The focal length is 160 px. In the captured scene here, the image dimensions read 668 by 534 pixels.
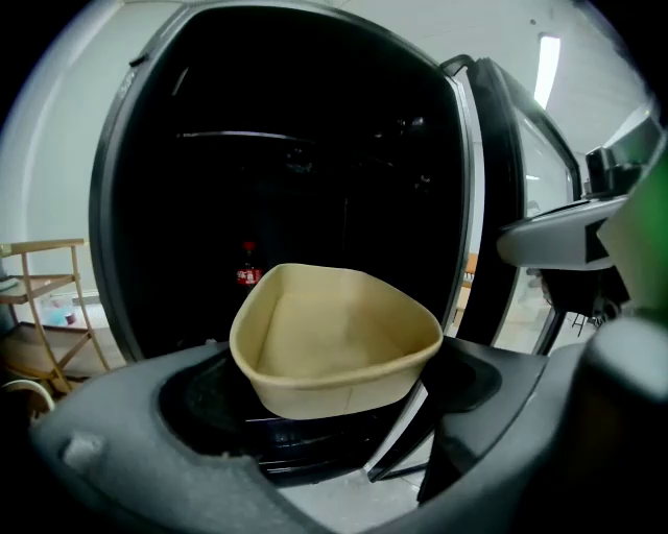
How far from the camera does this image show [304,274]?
19.0 centimetres

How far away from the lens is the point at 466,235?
0.522 ft

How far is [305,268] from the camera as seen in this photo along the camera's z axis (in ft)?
0.620

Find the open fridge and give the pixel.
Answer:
[312, 156]

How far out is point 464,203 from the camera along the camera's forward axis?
15.1 centimetres

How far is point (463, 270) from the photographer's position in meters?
0.170

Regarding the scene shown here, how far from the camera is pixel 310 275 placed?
19.2 centimetres

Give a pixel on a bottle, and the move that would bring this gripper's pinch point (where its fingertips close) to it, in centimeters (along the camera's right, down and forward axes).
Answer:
(247,274), offset (-19.7, -3.2, 20.5)

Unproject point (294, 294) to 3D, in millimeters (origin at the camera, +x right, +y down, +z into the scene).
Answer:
(-50, 37, 189)

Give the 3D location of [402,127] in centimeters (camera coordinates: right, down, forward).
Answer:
(9.1, -18.7, 16.4)

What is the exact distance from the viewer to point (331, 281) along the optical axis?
0.197 metres

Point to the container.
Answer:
(335,339)

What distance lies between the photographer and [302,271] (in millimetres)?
189
